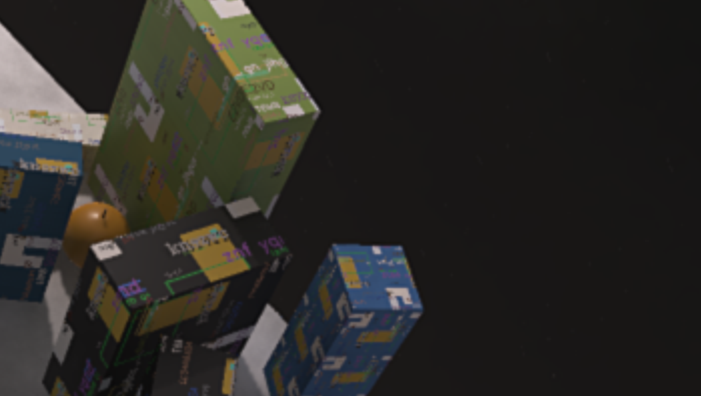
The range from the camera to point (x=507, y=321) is 175 centimetres.
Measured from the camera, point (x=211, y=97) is 124 centimetres away.
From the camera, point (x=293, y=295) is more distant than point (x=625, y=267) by 38 centimetres.
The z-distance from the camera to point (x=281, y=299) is 201 centimetres.
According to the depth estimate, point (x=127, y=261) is 115 centimetres from the camera.
